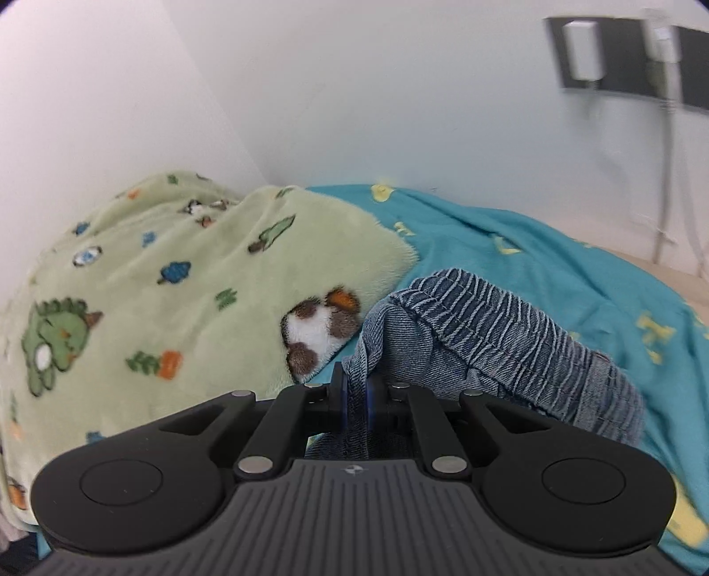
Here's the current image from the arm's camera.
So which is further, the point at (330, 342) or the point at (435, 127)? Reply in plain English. Comparing the point at (330, 342) with the point at (435, 127), the object at greater depth is the point at (435, 127).
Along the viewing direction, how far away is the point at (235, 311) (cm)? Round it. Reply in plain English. The scene depth at the point at (235, 311) is 35 centimeters.
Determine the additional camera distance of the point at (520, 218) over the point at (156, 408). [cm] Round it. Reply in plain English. From the viewpoint, the point at (520, 218) is farther than the point at (156, 408) by approximately 5 centimeters.
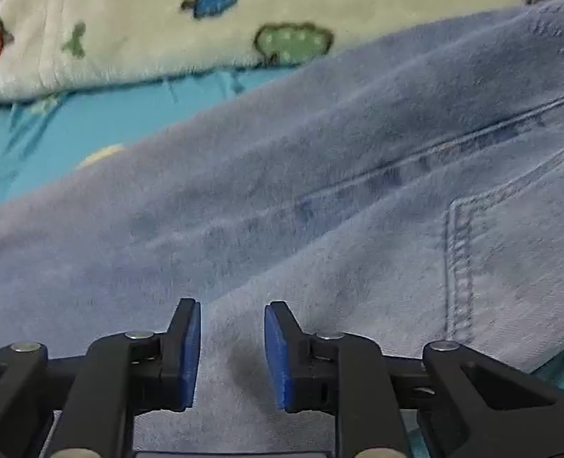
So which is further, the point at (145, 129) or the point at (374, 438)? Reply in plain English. Comparing the point at (145, 129) with the point at (374, 438), the object at greater depth is the point at (145, 129).
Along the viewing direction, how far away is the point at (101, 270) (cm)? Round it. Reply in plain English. The scene depth at the point at (101, 270) is 26 centimeters.
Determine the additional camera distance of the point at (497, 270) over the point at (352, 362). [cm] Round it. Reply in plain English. From the viewpoint, the point at (497, 270) is farther than the point at (352, 362) by approximately 9 centimeters.
